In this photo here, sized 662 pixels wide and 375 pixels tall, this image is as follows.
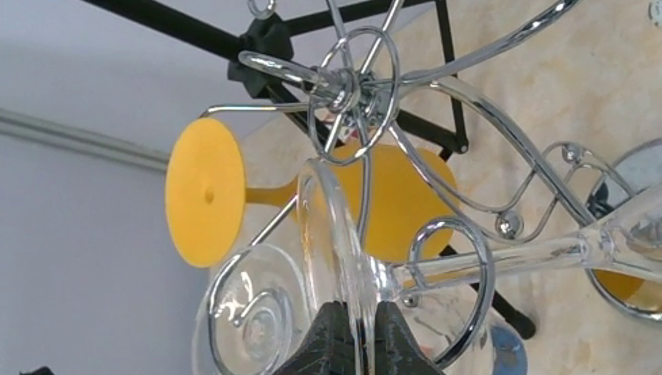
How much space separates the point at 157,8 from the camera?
411mm

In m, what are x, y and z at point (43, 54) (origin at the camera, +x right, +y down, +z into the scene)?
(-0.378, -0.174, 0.823)

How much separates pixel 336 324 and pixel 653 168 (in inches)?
16.10

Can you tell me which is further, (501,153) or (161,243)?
(161,243)

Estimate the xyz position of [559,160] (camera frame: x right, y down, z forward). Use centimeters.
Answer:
(20.9, -2.5, 52.0)

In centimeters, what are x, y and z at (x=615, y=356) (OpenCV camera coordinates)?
(22.6, 13.4, 43.7)

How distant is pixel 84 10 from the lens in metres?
0.740

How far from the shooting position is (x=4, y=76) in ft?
2.842

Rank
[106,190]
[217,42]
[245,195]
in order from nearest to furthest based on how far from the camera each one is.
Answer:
[245,195] → [217,42] → [106,190]

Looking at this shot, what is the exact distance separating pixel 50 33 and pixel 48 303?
40.2 cm

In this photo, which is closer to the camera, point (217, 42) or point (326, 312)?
point (326, 312)

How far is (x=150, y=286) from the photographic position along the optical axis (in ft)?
3.344

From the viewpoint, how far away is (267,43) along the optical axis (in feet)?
1.407

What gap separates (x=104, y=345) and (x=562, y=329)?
736mm

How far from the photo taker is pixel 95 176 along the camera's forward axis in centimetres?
102.4

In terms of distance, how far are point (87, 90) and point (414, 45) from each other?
1.609 ft

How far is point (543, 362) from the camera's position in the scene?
0.486m

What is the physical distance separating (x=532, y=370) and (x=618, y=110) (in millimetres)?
238

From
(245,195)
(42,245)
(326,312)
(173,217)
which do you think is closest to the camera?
(326,312)

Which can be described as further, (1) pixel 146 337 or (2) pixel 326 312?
(1) pixel 146 337

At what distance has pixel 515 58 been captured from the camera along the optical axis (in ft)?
1.947

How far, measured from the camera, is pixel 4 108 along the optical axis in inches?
37.07
